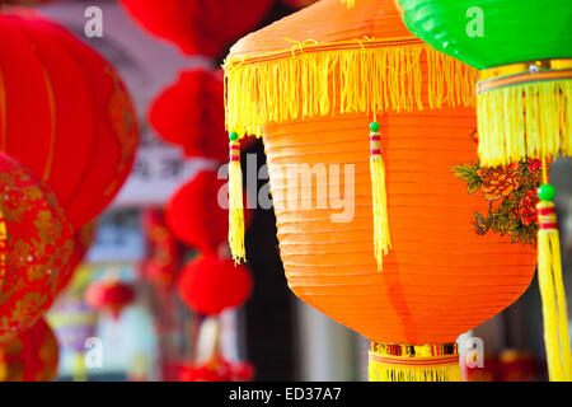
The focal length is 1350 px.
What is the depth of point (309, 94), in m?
1.533
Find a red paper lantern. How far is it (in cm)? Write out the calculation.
Location: (193, 115)
Opposite edges: (182, 71), (205, 157)
Size in pixels = √((205 - 182)² + (157 - 71)²) = 89 px
Actual size ≈ 16.6 cm
Distance from the camera = focal length × actual size / size in pixels = 1350 × 16.6 / 89 = 251.8 cm
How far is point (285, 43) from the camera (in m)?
1.548
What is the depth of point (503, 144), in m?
1.320
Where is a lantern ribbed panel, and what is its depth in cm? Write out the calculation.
Location: (420, 225)
Opposite edges: (282, 124), (488, 317)
Size in pixels = √((488 - 282)² + (317 - 124)²) = 282 px
Actual size ≈ 31.8 cm
Distance from the camera = focal length × actual size / size in pixels = 1350 × 31.8 / 282 = 152.2 cm
